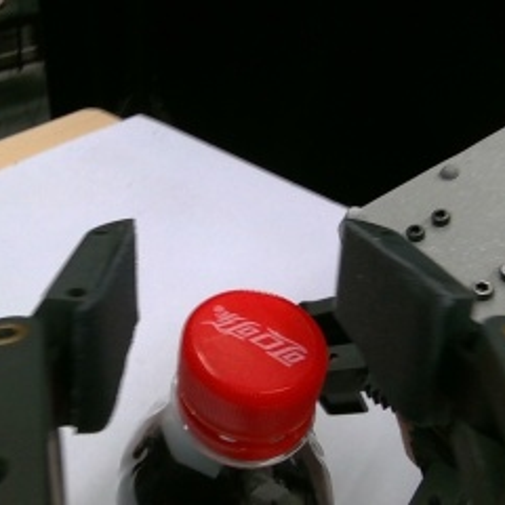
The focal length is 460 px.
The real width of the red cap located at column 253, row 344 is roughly 32 mm.
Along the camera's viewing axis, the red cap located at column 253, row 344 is 103 mm out.
